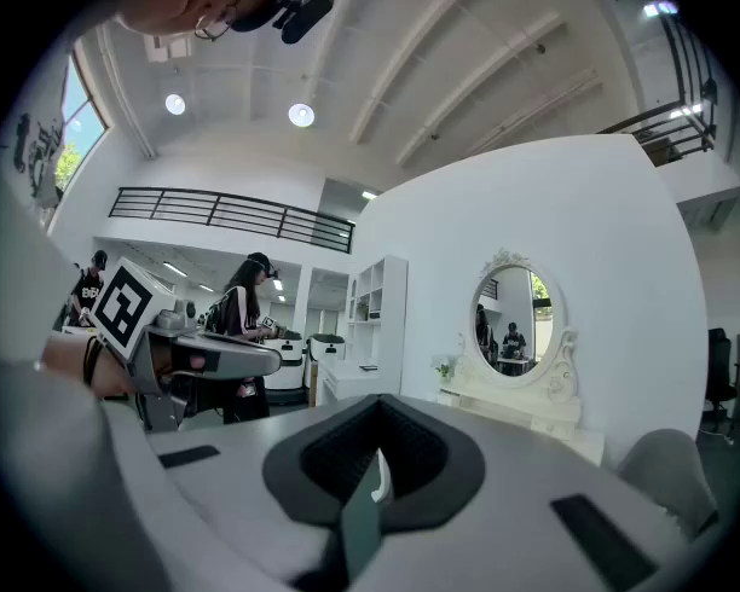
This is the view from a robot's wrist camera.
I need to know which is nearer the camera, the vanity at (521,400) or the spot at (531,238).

It's the vanity at (521,400).

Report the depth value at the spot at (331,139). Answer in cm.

It's roughly 395.3 cm from the lens.

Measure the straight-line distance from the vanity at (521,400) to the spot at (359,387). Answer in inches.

Around 44.7 in.

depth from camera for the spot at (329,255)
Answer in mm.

Close to 3417 mm.

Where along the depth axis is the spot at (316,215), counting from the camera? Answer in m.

Roughly 3.549 m.

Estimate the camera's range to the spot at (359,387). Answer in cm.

About 138.5 cm from the camera.

